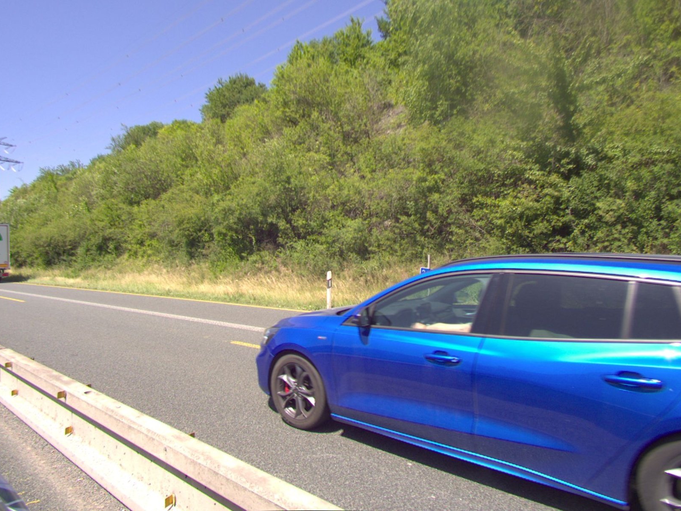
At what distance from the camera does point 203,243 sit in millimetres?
21047

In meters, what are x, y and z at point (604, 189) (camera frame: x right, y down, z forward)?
(6.41, -1.57, 10.75)

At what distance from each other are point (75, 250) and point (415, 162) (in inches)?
1115

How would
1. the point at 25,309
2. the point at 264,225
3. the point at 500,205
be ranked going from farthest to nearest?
the point at 264,225, the point at 25,309, the point at 500,205

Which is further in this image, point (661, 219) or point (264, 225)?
point (264, 225)

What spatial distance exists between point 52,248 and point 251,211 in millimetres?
24763

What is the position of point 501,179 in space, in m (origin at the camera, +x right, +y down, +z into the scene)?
(4.97, -2.30, 13.51)

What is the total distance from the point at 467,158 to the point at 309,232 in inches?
263

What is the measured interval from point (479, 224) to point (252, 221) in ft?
32.5

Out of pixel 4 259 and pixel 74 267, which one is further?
pixel 74 267

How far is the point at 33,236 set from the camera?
38.6 m

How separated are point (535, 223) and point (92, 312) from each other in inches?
499

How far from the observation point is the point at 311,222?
16.7 metres

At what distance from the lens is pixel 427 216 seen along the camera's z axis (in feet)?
45.1

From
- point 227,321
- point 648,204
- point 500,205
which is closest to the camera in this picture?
point 227,321

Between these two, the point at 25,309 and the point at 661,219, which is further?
the point at 25,309

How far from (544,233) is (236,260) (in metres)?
12.4

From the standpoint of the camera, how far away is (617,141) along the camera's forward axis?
11662 mm

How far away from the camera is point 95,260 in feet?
94.5

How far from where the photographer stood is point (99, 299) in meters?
15.7

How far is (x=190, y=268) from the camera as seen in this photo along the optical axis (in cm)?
2106

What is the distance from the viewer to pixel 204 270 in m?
19.7

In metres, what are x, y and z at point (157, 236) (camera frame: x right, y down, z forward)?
(-11.11, -1.09, 25.18)
